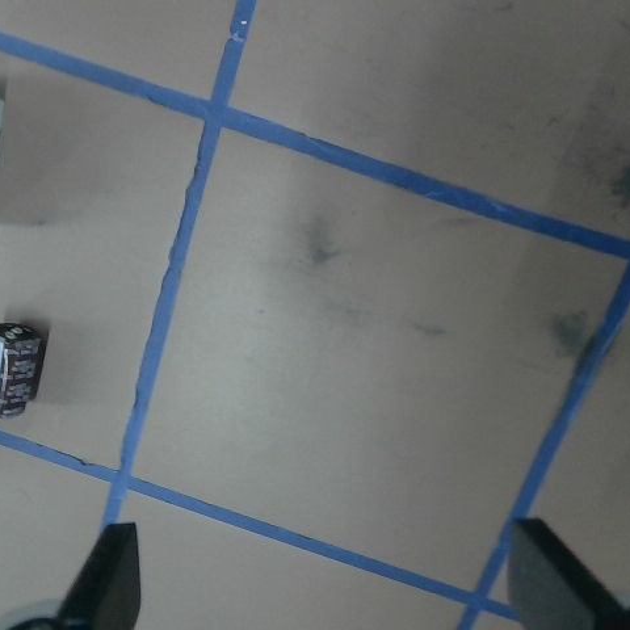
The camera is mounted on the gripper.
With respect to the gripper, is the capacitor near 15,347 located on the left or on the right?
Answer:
left
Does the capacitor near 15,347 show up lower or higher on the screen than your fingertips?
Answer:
higher
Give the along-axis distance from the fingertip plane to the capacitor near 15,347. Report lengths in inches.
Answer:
about 7.8 inches
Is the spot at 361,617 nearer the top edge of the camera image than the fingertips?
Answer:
no
